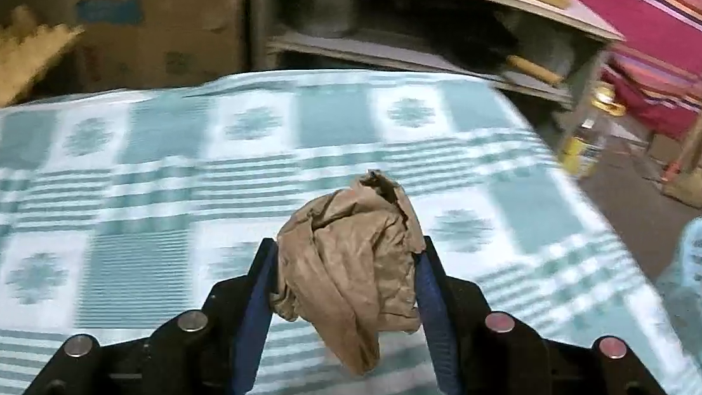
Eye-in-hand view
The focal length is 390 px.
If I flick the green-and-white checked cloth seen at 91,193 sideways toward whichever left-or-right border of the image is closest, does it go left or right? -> Left.
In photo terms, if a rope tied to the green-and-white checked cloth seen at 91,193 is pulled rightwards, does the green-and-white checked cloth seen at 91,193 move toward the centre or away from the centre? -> Toward the centre.
